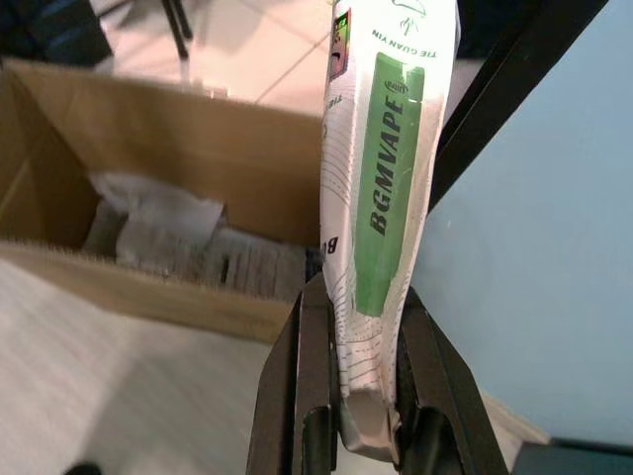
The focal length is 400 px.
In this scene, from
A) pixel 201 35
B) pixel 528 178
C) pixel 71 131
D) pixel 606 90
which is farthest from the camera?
pixel 201 35

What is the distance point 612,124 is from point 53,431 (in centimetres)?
80.8

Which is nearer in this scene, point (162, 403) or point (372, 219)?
point (372, 219)

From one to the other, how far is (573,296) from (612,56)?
21.6 cm

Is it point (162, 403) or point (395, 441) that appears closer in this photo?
point (395, 441)

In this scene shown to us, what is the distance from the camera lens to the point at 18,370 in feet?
2.198

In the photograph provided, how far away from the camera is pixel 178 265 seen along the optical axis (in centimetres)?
62.8

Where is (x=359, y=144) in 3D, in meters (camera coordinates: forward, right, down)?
(0.071, 0.007, -0.016)

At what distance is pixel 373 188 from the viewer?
7.0 centimetres

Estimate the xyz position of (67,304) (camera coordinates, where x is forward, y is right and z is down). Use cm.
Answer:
(71.8, -45.1, 12.4)

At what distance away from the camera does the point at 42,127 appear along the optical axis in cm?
48.5

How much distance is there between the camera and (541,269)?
33.7cm

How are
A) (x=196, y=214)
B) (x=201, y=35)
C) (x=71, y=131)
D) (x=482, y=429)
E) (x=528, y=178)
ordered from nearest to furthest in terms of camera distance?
(x=482, y=429), (x=528, y=178), (x=71, y=131), (x=196, y=214), (x=201, y=35)

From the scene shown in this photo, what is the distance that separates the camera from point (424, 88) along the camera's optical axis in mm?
73

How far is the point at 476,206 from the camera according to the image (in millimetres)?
322

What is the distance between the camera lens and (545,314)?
0.383 metres

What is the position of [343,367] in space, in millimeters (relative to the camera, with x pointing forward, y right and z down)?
(72, 4, 24)

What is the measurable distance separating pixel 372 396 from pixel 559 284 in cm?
32.9

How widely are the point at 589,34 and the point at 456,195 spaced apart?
151 mm

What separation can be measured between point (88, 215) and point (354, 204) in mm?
681

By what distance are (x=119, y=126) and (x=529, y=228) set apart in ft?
1.514

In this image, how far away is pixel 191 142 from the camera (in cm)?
49.9
